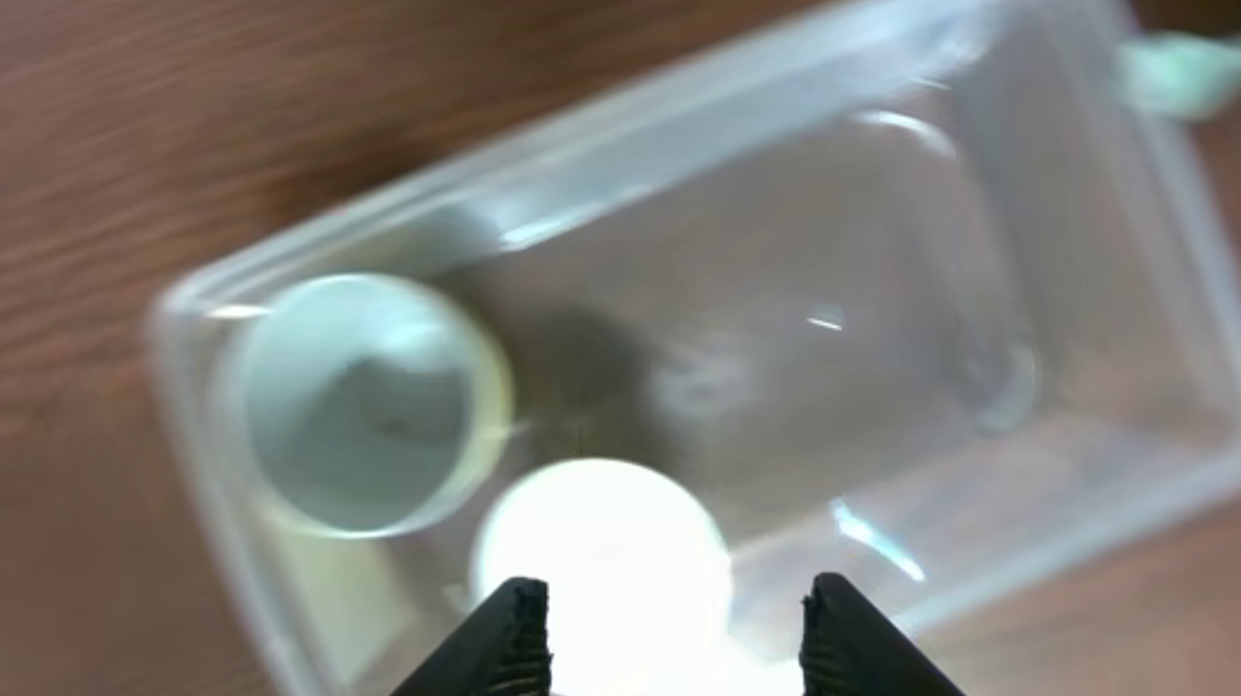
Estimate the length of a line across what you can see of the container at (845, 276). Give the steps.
Real span ≈ 46.2 cm
Opposite edges: (243, 618), (1214, 217)
Apparent span = √((1214 - 243)² + (618 - 217)²) = 1051 px
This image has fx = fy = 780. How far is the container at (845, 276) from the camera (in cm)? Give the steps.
Depth = focal length · real span / apparent span = 780 · 46.2 / 1051 = 34.3 cm
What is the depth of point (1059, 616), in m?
0.341
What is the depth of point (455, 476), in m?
0.253
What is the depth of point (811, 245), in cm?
33.5
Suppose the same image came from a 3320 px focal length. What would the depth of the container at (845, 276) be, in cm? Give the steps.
Depth = focal length · real span / apparent span = 3320 · 46.2 / 1051 = 145.9 cm
